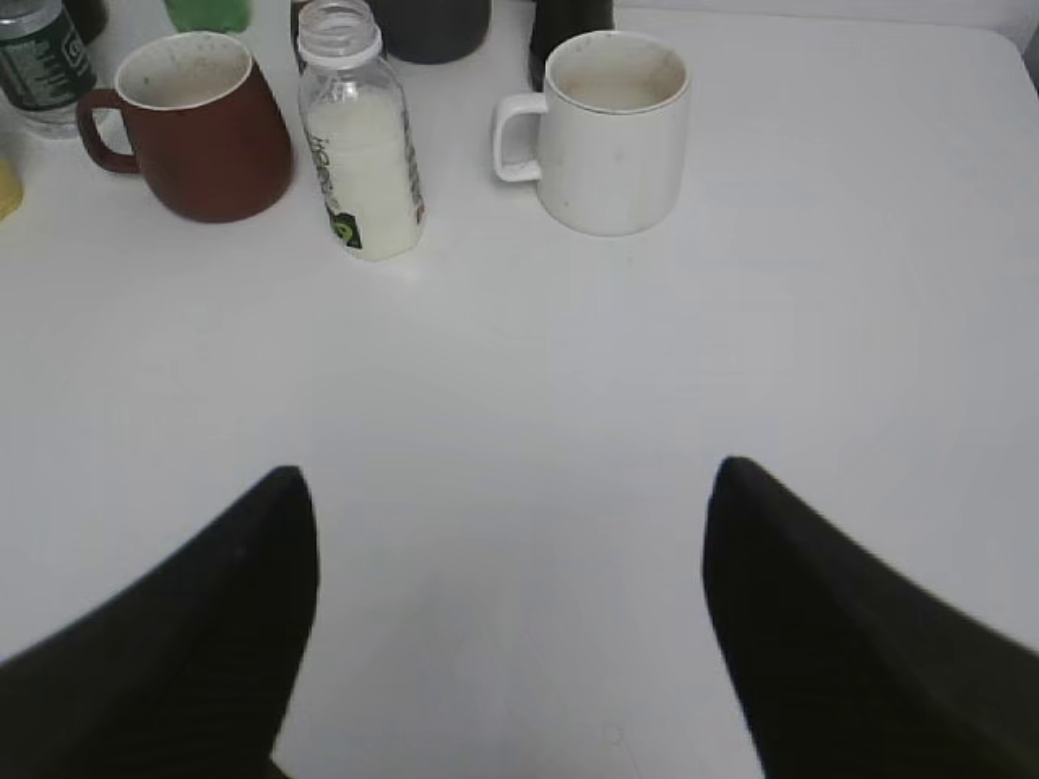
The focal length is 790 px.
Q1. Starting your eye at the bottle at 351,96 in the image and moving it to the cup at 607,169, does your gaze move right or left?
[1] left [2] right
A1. 2

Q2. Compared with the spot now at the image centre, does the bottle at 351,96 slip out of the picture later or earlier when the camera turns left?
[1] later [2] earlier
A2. 1

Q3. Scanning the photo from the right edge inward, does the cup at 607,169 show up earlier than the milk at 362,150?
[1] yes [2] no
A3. 1

